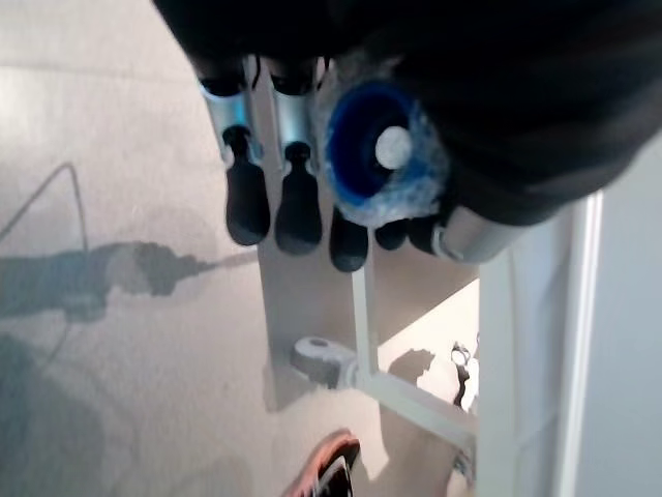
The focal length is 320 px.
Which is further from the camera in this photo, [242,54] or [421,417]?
[421,417]

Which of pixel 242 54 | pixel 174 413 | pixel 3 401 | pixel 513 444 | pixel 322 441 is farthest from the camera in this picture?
pixel 322 441

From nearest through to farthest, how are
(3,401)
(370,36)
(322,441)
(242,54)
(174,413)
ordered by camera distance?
(370,36)
(242,54)
(3,401)
(174,413)
(322,441)

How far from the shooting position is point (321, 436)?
2.388 ft

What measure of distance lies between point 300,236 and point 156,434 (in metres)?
0.55

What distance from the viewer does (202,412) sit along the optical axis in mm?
550

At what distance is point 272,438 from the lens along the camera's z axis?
639 millimetres

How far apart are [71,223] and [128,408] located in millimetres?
277

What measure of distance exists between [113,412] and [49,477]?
10.2 centimetres

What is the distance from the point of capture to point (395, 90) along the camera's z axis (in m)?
0.08

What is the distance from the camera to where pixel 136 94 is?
1.477 feet

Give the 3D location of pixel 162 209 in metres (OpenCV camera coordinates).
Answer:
(-0.261, -0.084, 0.486)

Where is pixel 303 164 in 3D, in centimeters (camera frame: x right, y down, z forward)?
(-1.3, -3.9, 12.5)

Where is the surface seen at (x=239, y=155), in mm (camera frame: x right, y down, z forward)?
(-36, -41, 121)

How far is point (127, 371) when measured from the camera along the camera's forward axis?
480mm

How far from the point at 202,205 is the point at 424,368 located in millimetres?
746

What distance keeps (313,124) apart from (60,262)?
464 mm

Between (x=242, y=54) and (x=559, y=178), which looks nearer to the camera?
(x=559, y=178)

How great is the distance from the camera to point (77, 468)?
1.470ft

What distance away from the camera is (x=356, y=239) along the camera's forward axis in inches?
4.69

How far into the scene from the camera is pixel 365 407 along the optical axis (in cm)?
82.1

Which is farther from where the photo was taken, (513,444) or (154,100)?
(154,100)

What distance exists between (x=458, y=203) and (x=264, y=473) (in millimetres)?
716
